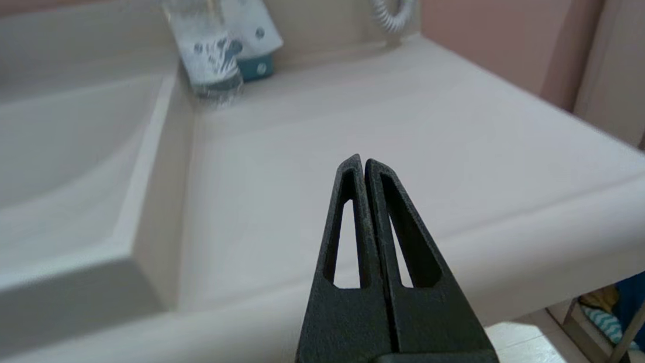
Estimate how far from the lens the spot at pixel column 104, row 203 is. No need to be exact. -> Approx. 0.42 meters.
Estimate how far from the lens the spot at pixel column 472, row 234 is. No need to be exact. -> Approx. 0.25 meters.
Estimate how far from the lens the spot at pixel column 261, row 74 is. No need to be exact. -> Approx. 0.53 meters.
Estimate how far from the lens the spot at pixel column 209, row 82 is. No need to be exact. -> Approx. 0.47 meters.
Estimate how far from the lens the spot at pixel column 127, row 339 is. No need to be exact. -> Approx. 0.22 meters.
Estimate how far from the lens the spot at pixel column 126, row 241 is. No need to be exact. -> Approx. 0.22 meters.
